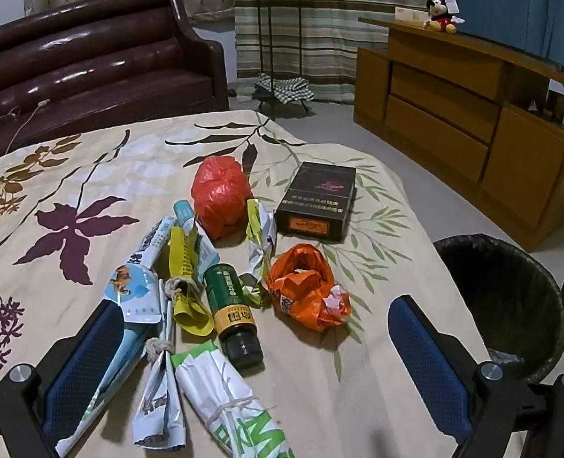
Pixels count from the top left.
[request] Work out how far the point at (190, 320) is from the camera's viewpoint. (Unit: metres) Return JSON.
[reply] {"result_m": 0.19}
[request] Next, the distance between the point at (522, 344) and the point at (233, 51). (Unit: metres) Return JSON.
[reply] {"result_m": 2.52}
[request] How much distance separates the camera from the point at (522, 344) in metres? Return JSON.
[reply] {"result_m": 0.33}
[request] Which one is closer up, the point at (124, 4) or the point at (247, 51)? Return JSON.
[reply] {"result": "point at (124, 4)"}
[request] I want to know how far the point at (471, 8) is from the camera. (Unit: metres) Return JSON.
[reply] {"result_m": 1.29}
